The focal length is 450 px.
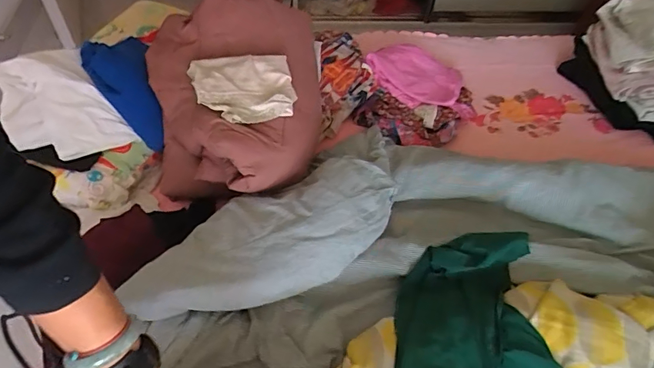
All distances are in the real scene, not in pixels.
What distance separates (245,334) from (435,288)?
0.300m

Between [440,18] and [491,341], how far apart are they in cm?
150.6

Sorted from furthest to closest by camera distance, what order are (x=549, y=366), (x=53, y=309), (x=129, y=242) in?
(x=129, y=242), (x=549, y=366), (x=53, y=309)

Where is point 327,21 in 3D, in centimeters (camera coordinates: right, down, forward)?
(0.2, -69.9, 191.5)

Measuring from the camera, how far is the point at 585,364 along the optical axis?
2.033ft

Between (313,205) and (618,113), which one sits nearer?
(313,205)

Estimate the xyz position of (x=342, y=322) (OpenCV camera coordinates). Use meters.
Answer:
(0.023, 0.213, 0.686)

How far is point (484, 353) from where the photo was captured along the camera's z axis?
0.615m

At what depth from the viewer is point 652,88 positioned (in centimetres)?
99.9

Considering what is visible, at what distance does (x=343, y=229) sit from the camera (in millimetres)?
682

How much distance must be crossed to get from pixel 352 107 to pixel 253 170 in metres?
0.372

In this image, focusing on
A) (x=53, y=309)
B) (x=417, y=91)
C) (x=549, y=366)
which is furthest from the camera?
(x=417, y=91)

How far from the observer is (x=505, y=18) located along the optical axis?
1894 millimetres

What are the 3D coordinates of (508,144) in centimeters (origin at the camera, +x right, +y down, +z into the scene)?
(41.5, -9.1, 102.2)

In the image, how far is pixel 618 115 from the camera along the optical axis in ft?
3.499

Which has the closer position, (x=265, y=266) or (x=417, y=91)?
(x=265, y=266)

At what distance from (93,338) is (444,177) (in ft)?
2.112

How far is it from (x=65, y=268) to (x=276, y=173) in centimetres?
41.6

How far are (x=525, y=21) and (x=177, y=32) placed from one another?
1568mm

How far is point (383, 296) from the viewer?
72.0 centimetres

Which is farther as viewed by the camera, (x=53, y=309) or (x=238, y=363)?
(x=238, y=363)

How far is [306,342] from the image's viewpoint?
0.647m

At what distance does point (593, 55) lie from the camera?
1.120 meters
